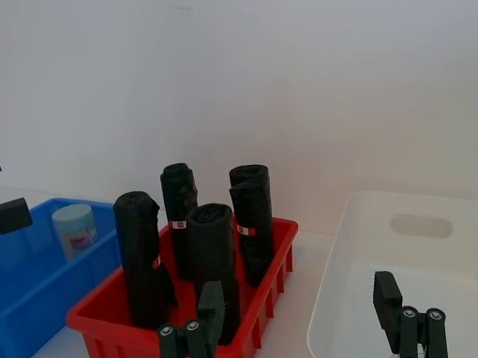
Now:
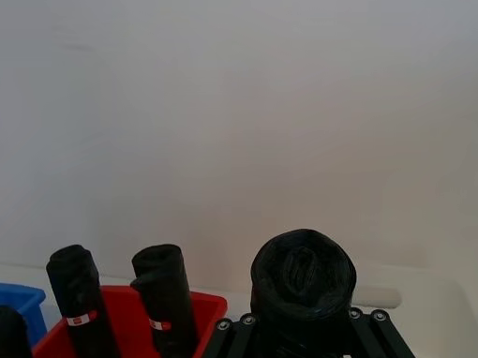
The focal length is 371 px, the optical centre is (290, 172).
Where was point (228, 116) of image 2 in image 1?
[305, 68]
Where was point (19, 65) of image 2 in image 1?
[131, 24]
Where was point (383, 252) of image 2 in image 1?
[435, 195]
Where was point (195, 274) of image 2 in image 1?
hidden
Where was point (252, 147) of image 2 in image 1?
[324, 96]
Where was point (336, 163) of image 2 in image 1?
[398, 111]
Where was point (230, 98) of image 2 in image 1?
[307, 52]
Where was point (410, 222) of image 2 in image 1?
[461, 167]
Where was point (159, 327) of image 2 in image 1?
[246, 233]
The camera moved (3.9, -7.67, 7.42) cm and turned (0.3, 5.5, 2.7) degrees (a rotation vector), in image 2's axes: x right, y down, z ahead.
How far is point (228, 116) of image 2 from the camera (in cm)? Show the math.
Same point in image 1: (305, 68)
Lens distortion: small
Without the rotation = (305, 68) rotated by (-0.3, -5.5, -2.7) degrees = (264, 70)
Parallax in y = 70 − 116 = -46 px
Pixels from centre = 70 − 172 = -102 px
Depth = (focal length × move down − pixels from centre × move ahead) ÷ parallax = (371 × (-7.67) − (-102) × 7.42) ÷ (-46) = (-2845.57 − (-756.84)) ÷ (-46) = -2088.73 ÷ (-46) = 45.4 cm
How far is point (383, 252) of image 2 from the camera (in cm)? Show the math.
Same point in image 1: (435, 195)
Lens distortion: small
Without the rotation = (435, 195) rotated by (-0.3, -5.5, -2.7) degrees = (396, 190)
Parallax in y = 190 − 252 = -62 px
Pixels from centre = 190 − 172 = 18 px
Depth = (focal length × move down − pixels from centre × move ahead) ÷ parallax = (371 × (-7.67) − 18 × 7.42) ÷ (-62) = (-2845.57 − 133.56) ÷ (-62) = -2979.13 ÷ (-62) = 48.1 cm
